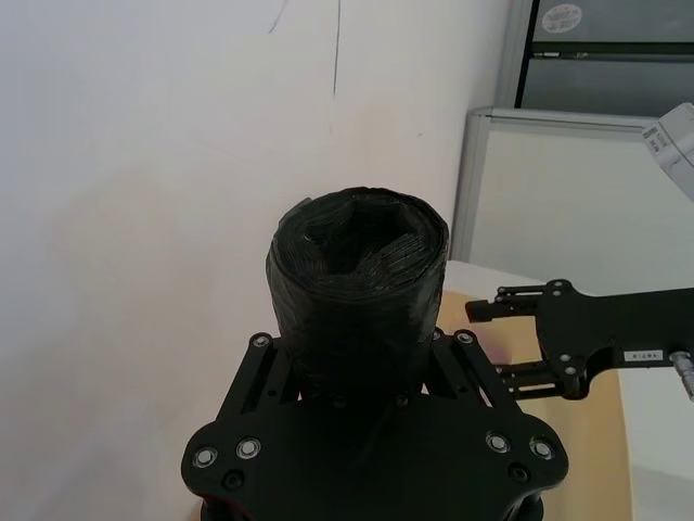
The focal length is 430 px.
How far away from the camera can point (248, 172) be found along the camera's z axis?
0.265 m

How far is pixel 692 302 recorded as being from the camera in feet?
0.842

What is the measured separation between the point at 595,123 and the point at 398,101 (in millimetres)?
410

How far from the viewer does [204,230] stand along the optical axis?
0.793 ft

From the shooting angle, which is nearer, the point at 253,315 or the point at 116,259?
the point at 116,259

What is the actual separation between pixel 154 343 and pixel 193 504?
0.446 feet

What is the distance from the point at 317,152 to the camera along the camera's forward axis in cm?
33.0

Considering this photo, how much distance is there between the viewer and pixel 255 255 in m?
0.291

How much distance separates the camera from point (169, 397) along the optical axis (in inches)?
9.67

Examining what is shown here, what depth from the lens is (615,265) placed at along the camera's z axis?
743 mm

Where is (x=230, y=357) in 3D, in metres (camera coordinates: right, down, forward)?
(-0.079, 0.065, 0.292)

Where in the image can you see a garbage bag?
(358, 272)

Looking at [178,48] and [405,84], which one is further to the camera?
[405,84]

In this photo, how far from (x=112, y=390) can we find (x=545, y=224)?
0.742 meters

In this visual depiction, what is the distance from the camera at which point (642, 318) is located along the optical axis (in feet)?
0.848

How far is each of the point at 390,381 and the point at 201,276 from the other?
15.9cm

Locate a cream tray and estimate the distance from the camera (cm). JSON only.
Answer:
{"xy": [607, 457], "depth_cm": 33.1}

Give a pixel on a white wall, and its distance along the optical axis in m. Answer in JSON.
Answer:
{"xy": [164, 163], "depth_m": 0.207}

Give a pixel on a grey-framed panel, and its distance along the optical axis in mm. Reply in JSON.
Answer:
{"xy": [564, 185], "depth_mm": 726}

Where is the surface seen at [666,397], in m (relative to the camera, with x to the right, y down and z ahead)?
(0.429, 0.182, 0.566)

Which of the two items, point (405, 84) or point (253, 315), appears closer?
point (253, 315)
